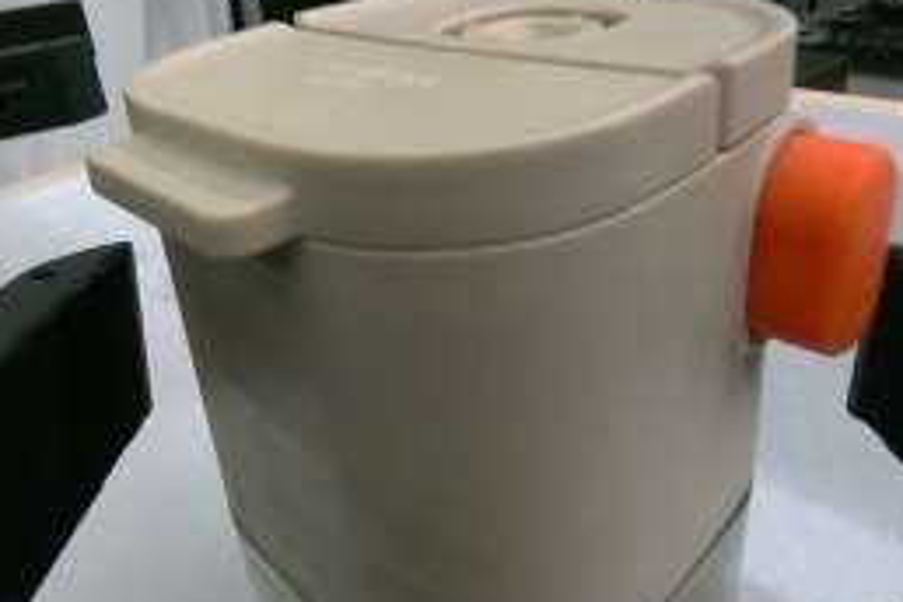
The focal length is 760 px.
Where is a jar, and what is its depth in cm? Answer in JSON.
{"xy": [474, 334], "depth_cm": 5.6}
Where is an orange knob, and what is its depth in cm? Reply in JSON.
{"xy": [820, 239], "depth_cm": 6.4}
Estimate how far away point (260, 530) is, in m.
0.072
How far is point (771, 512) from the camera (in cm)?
17.8
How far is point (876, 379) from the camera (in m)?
0.089
